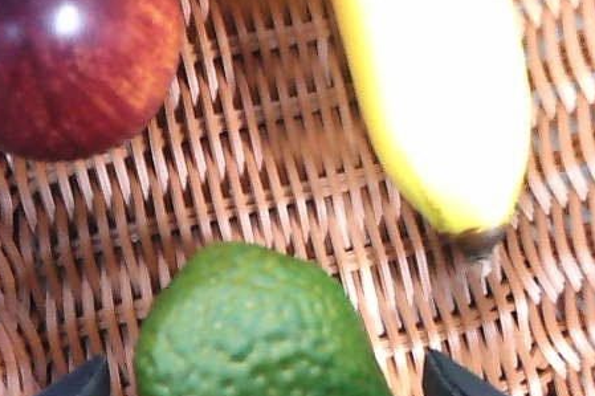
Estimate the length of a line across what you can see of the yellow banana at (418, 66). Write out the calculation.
True size ≈ 3.8 cm
Edges: (354, 82), (521, 41)
Size in pixels = √((521 - 354)² + (82 - 41)²) = 172 px
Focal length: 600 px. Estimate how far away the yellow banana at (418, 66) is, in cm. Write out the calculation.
Depth = focal length · true size / size in pixels = 600 · 3.8 / 172 = 13.3 cm
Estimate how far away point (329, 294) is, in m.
0.12
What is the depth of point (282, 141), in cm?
17.1
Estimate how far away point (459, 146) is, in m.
0.13
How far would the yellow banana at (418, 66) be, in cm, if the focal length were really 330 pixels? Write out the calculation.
Depth = focal length · true size / size in pixels = 330 · 3.8 / 172 = 7.3 cm
